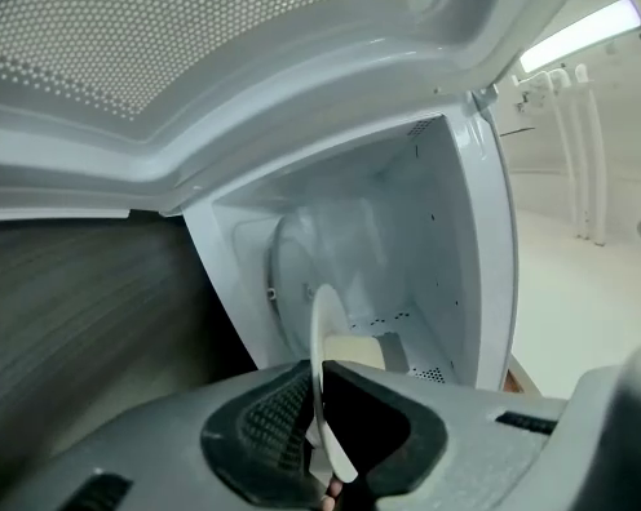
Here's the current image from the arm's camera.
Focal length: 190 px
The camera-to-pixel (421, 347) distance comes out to 10.9 inches.
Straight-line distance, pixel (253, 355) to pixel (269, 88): 7.7 inches.
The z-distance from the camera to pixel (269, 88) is 2.6 inches.
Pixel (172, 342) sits 4.5 inches from the camera.
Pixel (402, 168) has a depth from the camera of 9.0 inches.
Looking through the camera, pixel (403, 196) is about 11.4 inches away.
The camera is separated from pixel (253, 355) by 6.5 inches.
